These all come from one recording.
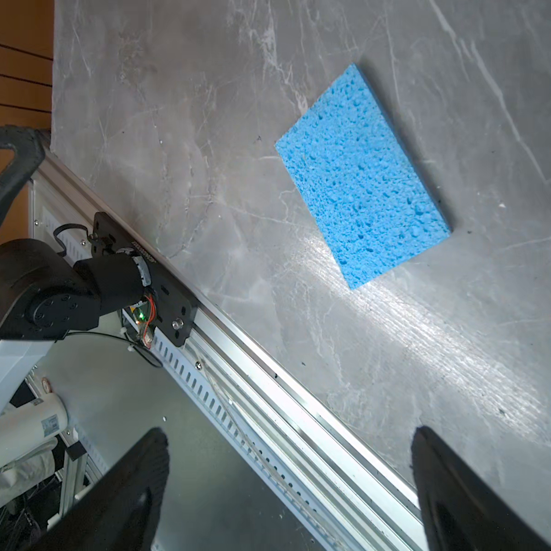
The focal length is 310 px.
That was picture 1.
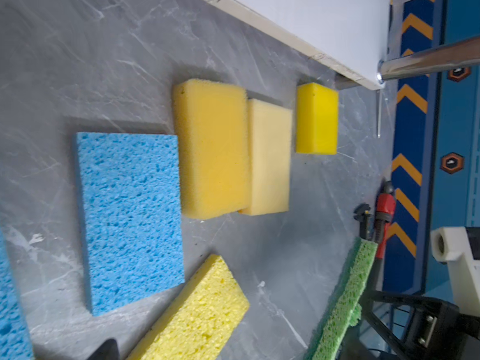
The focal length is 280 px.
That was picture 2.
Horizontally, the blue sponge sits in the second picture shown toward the left.
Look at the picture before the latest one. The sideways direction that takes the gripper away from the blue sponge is left.
